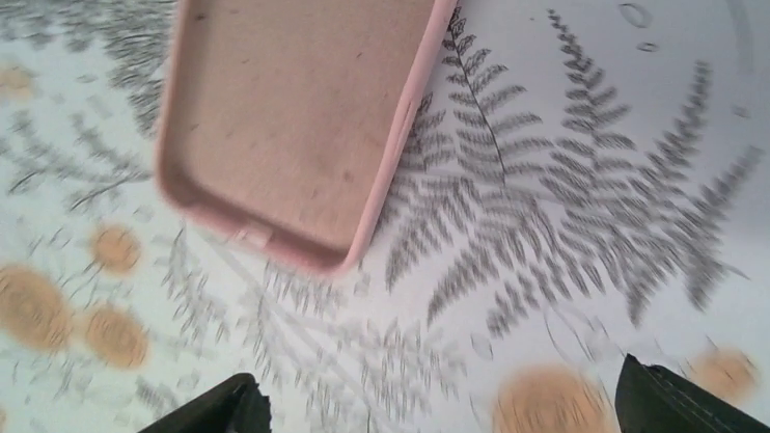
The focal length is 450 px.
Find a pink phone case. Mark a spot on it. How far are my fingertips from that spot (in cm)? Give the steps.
Where the fingertips would meet: at (450, 395), depth ≈ 9.5 cm
Pink phone case: at (303, 58), depth ≈ 13.7 cm
Ahead = object depth - fingertip depth = 13.7 - 9.5 = 4.2 cm
Right of the fingertips ≈ -4.5 cm
Down from the fingertips ≈ -8.9 cm
Total distance = √(ahead² + right² + down²) = √(4.2² + (-4.5)² + (-8.9)²) = 10.8 cm
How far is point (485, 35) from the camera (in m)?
0.127
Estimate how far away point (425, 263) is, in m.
0.149
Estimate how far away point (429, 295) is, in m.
0.152
